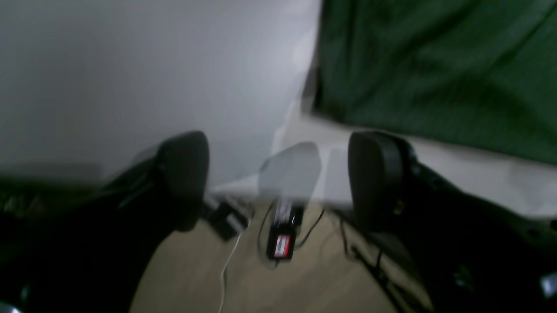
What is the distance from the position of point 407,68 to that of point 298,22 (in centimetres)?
7.5

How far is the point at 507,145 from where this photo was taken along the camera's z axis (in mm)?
182

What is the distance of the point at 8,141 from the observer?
0.093 m

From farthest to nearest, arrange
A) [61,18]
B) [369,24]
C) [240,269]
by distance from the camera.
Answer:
1. [240,269]
2. [369,24]
3. [61,18]

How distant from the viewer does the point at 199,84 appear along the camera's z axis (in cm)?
11.0

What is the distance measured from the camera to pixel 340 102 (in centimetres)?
13.3

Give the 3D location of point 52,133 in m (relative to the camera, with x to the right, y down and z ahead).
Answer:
(-0.096, -0.011, 0.097)

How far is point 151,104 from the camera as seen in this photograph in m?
0.106

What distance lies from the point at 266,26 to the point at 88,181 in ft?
0.356

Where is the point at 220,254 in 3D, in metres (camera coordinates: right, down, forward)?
(-0.257, 0.392, 0.974)

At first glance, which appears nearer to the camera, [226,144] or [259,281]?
[226,144]

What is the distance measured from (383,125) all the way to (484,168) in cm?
10.3

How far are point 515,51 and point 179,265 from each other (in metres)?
1.080

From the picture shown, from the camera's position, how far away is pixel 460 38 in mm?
153

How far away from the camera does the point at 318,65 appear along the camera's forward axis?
126 mm

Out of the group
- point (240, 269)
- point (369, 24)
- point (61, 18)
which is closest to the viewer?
point (61, 18)

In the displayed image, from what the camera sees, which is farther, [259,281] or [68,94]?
[259,281]

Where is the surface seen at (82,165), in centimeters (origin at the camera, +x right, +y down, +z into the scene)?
(-8.8, 0.3, 10.3)

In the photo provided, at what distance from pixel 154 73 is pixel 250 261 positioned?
1.041 m

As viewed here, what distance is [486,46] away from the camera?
160 mm

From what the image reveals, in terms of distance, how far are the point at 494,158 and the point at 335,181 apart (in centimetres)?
14.0

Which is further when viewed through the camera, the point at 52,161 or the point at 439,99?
the point at 439,99

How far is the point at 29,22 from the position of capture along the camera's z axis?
0.088 meters
